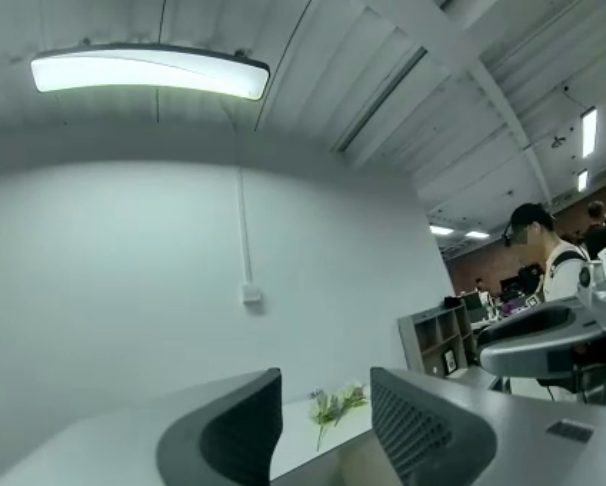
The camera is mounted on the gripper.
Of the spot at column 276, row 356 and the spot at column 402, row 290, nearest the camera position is the spot at column 276, row 356.
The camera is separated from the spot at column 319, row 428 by 0.59 m.
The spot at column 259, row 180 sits 1.37 m from the camera.
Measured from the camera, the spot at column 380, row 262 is 1.53 m away.
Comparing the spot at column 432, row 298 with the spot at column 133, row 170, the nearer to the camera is the spot at column 133, row 170.
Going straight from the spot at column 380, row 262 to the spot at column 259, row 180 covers 1.03 m.
